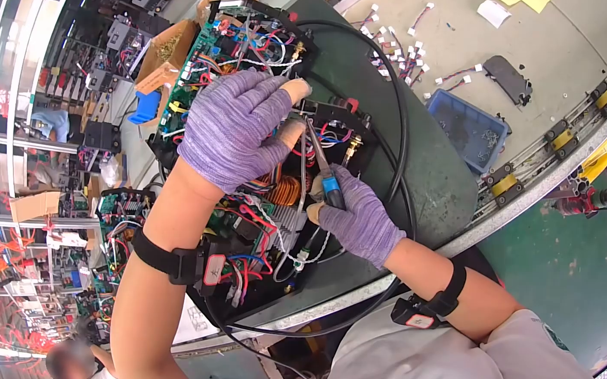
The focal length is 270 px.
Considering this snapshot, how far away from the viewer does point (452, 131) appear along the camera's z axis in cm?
41.4

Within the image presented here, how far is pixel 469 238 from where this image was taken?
326mm

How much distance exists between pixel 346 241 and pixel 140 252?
21.0 centimetres

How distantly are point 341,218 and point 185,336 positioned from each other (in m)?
0.765

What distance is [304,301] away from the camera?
464 millimetres

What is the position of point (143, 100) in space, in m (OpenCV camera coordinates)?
(-0.520, -0.284, 0.706)

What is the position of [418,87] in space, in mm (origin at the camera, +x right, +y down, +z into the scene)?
(224, -201, 458)

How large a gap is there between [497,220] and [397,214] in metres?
0.157

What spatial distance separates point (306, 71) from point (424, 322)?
476mm

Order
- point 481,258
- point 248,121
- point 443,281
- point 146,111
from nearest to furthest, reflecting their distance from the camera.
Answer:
point 248,121, point 443,281, point 481,258, point 146,111

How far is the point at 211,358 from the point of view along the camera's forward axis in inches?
24.70

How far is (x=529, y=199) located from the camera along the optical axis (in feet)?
0.917

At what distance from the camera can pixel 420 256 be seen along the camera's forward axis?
0.265m

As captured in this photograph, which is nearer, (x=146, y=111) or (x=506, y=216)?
(x=506, y=216)

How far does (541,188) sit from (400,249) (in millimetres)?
248

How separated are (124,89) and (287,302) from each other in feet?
4.994

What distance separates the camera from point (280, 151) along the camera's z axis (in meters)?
0.251

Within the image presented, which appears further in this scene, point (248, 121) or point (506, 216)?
point (506, 216)

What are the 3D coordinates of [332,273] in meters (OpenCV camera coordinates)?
(0.048, 0.139, 0.421)

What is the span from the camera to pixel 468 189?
0.330m

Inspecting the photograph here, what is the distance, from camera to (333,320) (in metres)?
0.521

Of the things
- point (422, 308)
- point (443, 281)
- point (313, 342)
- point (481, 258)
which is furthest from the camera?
point (313, 342)

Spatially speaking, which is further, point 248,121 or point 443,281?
point 443,281
